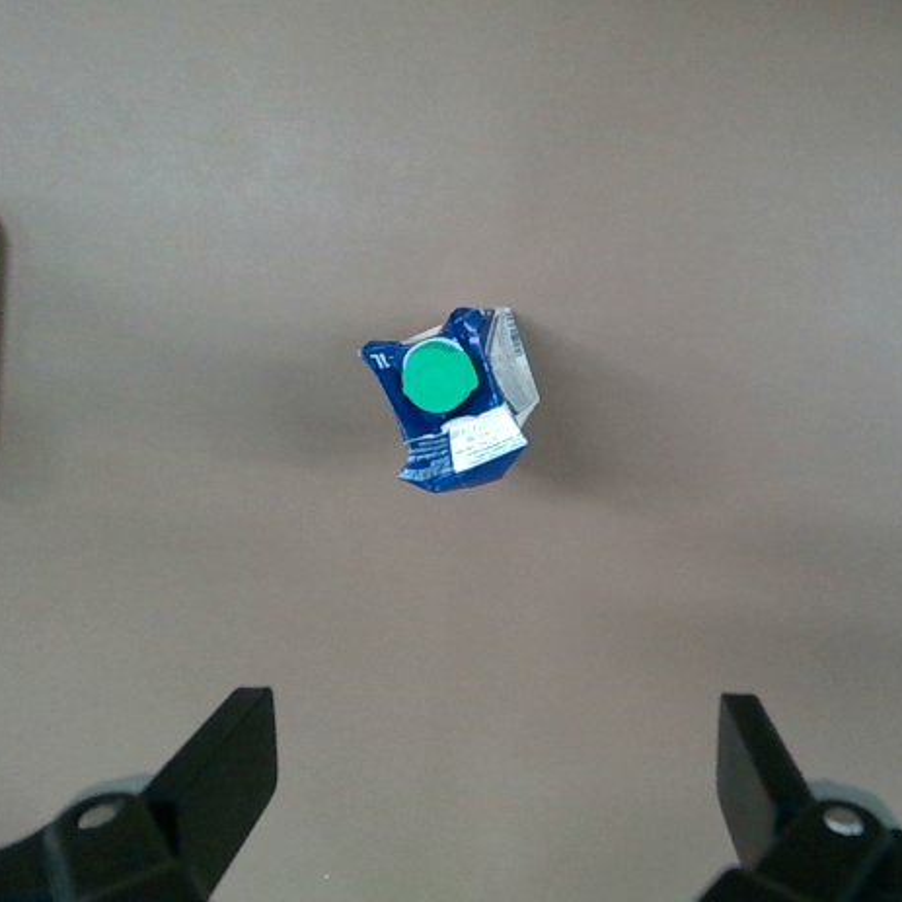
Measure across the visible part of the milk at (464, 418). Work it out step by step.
Physical size ≈ 7.3 cm
Edge pixels: (435, 328), (486, 482)
Size in the image = √((486 − 435)² + (482 − 328)²) = 162 px
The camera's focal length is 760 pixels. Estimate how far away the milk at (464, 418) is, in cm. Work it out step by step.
Distance from the camera = focal length × physical size / size in the image = 760 × 7.3 / 162 = 34.2 cm
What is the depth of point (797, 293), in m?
0.529
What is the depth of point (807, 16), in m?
0.502
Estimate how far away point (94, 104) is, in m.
0.508
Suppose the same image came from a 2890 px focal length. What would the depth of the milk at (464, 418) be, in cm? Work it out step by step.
Distance from the camera = focal length × physical size / size in the image = 2890 × 7.3 / 162 = 130.2 cm
